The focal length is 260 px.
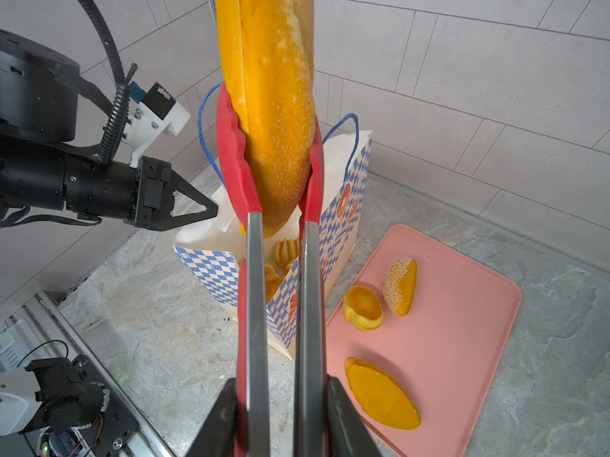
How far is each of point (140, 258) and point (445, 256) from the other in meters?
0.706

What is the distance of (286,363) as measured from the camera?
47.0 cm

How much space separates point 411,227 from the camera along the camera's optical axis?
61.8cm

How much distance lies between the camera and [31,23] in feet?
1.346

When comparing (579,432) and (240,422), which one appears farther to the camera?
(579,432)

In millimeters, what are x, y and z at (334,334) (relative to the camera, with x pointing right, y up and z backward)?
(55, -196, -495)

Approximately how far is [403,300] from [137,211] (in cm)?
43.9

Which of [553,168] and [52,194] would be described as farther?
[553,168]

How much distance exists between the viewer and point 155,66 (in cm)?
59.9

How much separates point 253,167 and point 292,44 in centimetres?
4.6

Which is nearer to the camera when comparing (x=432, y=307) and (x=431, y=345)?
(x=431, y=345)

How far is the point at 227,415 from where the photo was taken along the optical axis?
0.065 m

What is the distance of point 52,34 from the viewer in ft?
1.431

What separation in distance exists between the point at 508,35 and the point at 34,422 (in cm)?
86.7

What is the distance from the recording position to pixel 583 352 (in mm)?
480

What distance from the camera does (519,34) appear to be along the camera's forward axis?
0.434 m

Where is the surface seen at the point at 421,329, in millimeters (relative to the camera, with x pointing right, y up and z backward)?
(218, -183, -497)
